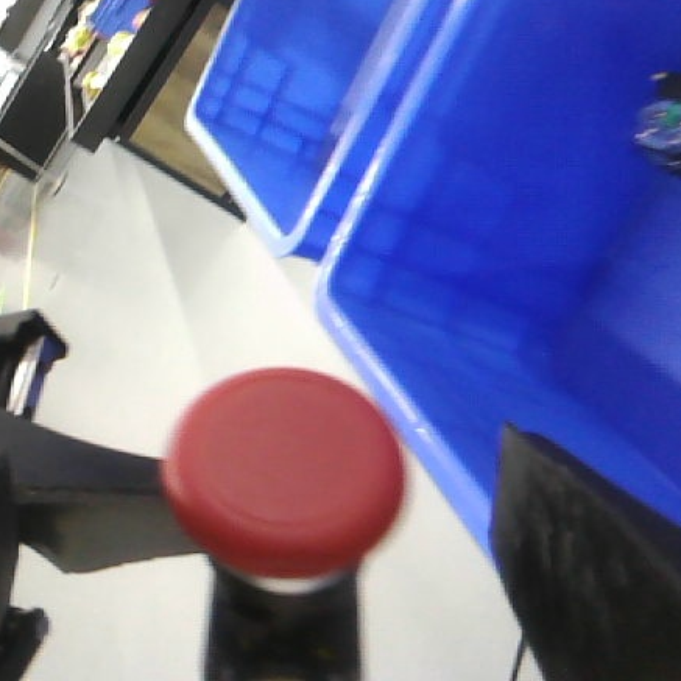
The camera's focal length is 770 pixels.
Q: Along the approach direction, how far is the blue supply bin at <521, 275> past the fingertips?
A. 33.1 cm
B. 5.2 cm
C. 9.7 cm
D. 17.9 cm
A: A. 33.1 cm
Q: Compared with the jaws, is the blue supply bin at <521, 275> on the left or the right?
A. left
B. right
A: B. right
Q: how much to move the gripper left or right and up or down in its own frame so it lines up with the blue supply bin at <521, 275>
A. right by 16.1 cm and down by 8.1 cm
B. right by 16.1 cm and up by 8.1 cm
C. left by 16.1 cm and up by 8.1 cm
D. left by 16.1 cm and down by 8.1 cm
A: A. right by 16.1 cm and down by 8.1 cm
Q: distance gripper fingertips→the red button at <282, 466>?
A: 0.6 cm.
